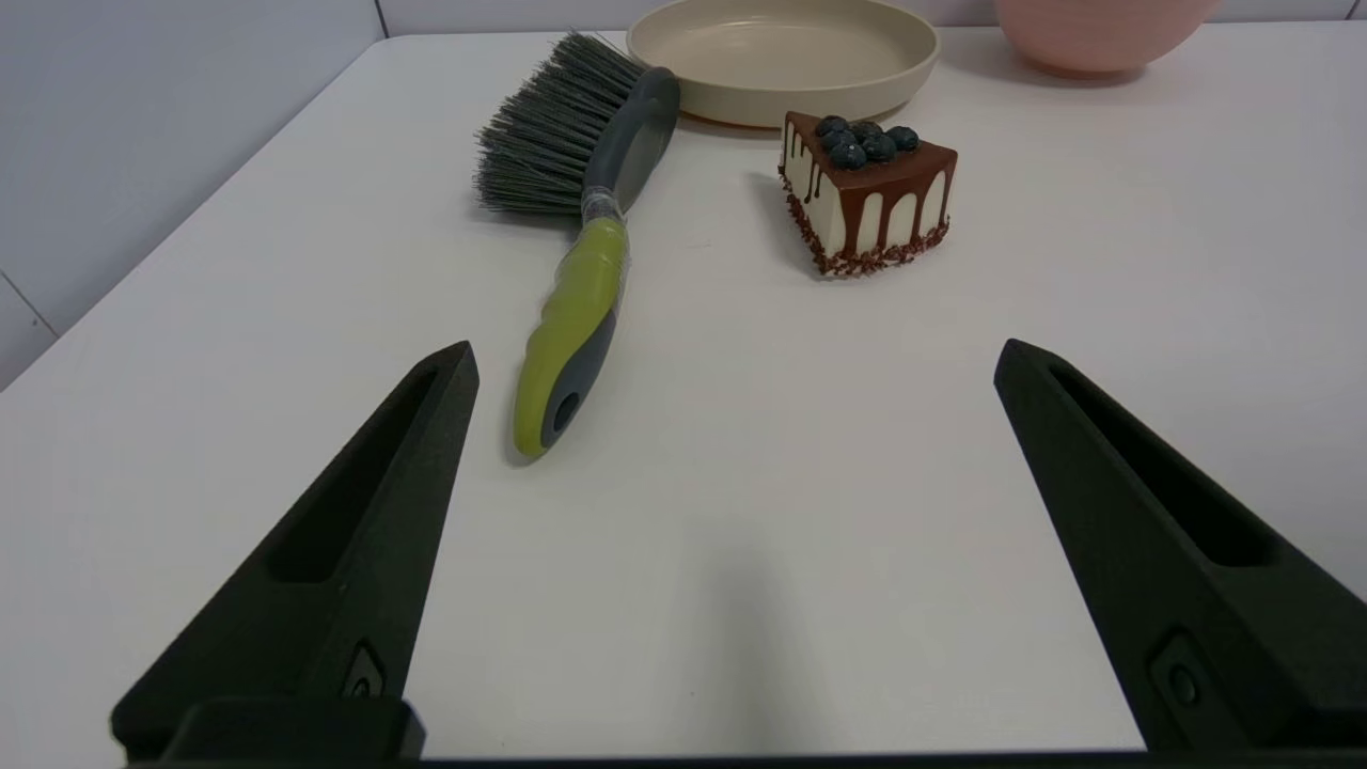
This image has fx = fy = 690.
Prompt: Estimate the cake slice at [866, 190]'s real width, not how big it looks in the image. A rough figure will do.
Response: ~78 millimetres.

